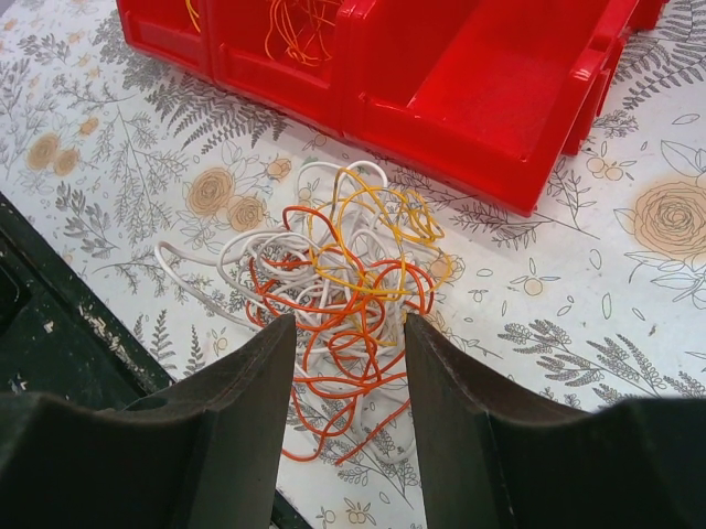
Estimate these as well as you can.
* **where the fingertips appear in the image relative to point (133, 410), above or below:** Above.
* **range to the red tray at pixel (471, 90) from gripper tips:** 20 centimetres.
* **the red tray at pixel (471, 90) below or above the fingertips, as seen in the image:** Above.
